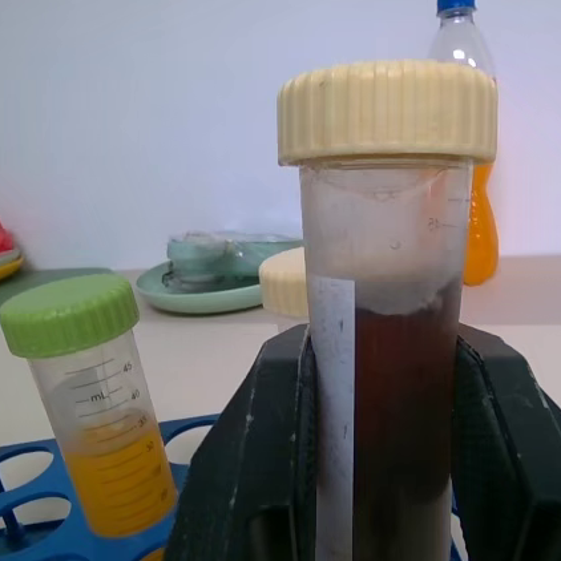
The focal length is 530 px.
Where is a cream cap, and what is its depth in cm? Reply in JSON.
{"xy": [374, 108], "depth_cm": 6.7}
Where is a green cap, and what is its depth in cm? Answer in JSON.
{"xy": [72, 314], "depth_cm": 13.0}
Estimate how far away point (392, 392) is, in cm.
7.6
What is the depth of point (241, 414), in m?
0.067
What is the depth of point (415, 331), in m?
0.075
